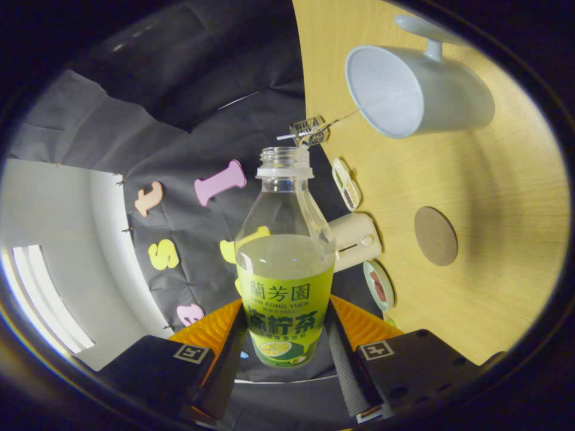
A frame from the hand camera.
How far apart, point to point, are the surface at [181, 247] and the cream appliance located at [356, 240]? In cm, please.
90.6 cm
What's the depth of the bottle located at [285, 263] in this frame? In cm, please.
9.0 cm
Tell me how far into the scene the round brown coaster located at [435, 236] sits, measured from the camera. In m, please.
0.258 m
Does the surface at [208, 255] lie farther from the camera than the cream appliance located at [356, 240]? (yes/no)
yes
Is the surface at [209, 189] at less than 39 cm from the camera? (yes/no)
no
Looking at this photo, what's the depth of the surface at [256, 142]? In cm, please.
87.7 cm
